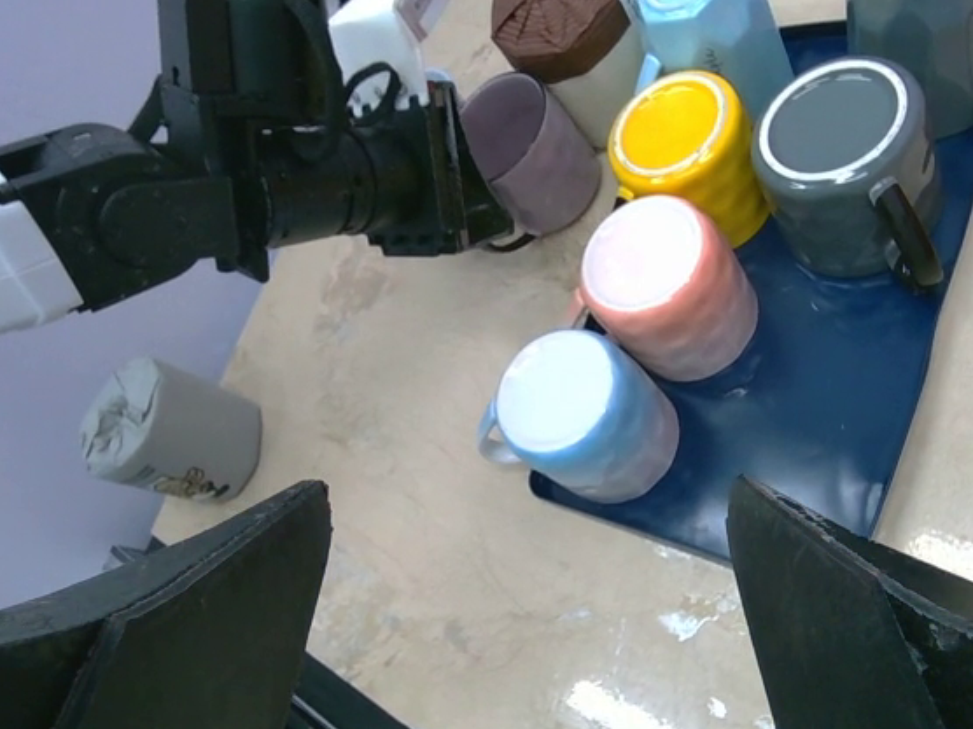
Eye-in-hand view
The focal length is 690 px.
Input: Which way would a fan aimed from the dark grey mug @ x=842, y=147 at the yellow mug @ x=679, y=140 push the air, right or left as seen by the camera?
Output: left
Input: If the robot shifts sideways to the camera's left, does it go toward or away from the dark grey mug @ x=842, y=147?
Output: away from
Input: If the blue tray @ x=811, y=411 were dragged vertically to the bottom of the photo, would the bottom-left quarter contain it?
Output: no
